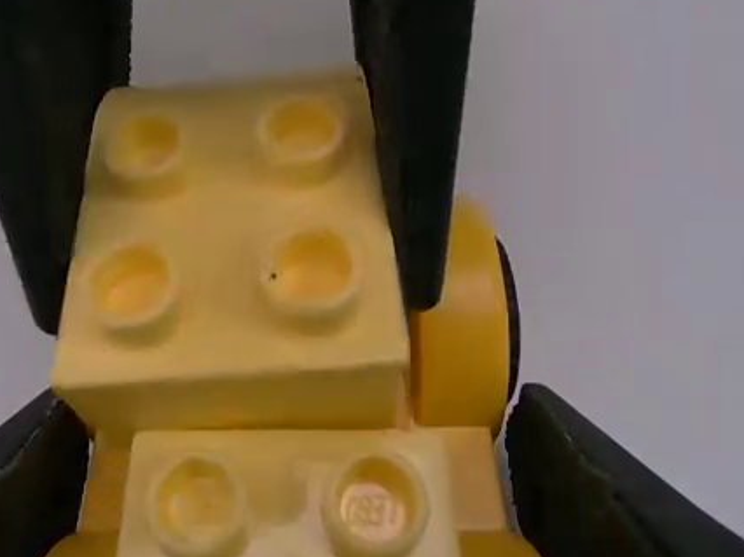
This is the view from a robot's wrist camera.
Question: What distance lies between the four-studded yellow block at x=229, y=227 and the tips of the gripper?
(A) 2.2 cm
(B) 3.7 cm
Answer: B

